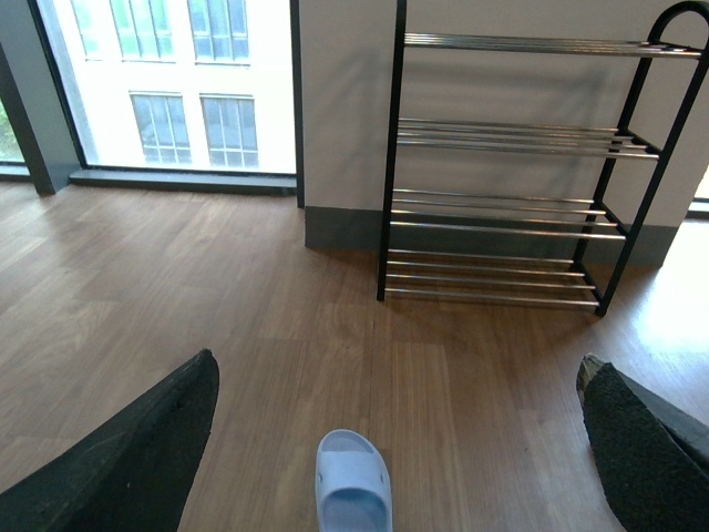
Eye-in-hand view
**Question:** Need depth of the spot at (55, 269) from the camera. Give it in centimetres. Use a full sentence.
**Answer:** Relative to the camera, the spot at (55, 269) sits at a depth of 110.6 cm.

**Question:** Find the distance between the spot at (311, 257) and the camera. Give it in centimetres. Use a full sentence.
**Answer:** In this image, the depth of the spot at (311, 257) is roughly 115.8 cm.

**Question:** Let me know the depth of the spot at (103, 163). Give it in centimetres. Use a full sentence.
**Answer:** The spot at (103, 163) has a depth from the camera of 173.9 cm.

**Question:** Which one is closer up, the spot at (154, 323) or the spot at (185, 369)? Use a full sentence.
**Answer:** In this photo, of the spot at (154, 323) and the spot at (185, 369), the one closer to the camera is the spot at (185, 369).

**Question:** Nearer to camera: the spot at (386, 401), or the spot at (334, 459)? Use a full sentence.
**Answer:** Of the spot at (386, 401) and the spot at (334, 459), nearest the camera position is the spot at (334, 459).

